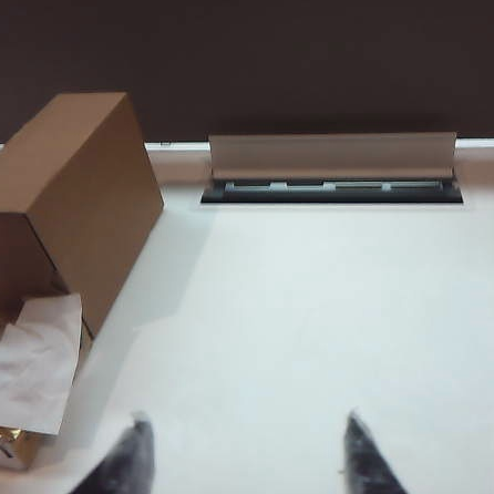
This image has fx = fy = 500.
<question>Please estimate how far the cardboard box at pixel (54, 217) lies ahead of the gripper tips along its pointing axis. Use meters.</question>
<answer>0.339</answer>
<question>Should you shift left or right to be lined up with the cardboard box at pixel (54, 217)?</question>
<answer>left</answer>
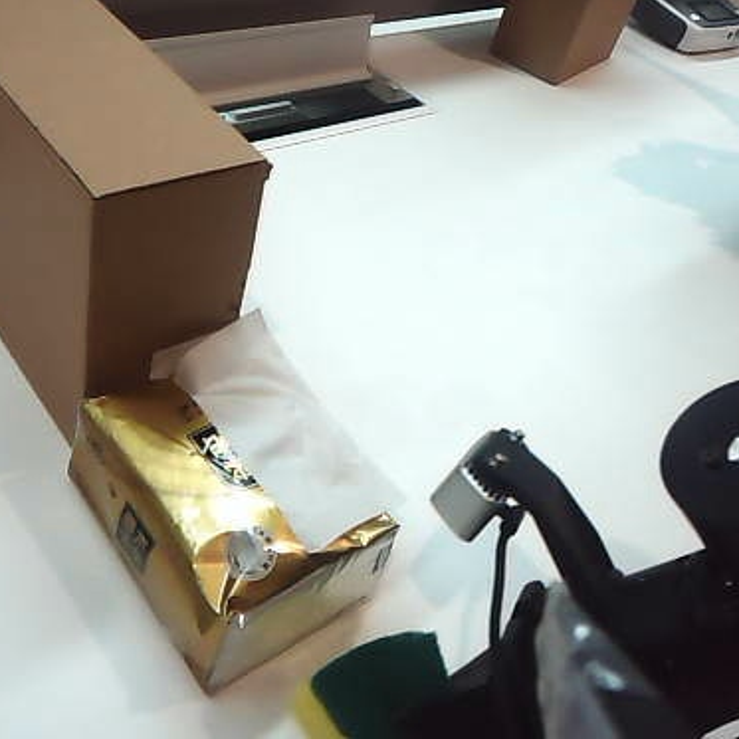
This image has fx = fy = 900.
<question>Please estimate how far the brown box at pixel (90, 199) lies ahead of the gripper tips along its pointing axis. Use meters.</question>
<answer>0.276</answer>
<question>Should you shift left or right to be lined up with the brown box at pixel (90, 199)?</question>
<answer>left</answer>
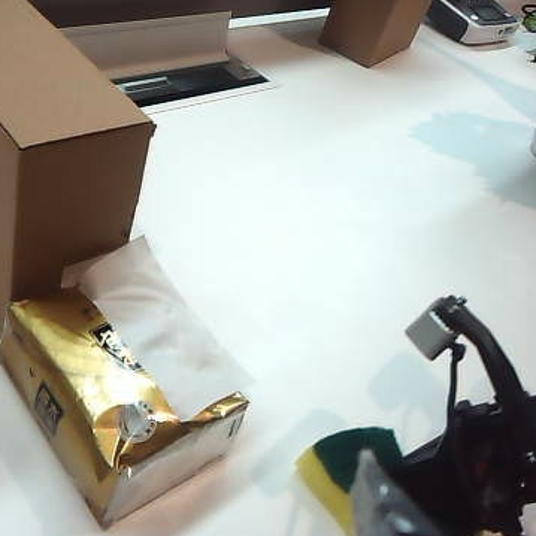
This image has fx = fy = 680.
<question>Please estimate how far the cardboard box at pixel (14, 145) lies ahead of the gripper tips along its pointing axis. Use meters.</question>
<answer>0.276</answer>
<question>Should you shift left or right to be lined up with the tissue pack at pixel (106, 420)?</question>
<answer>left</answer>
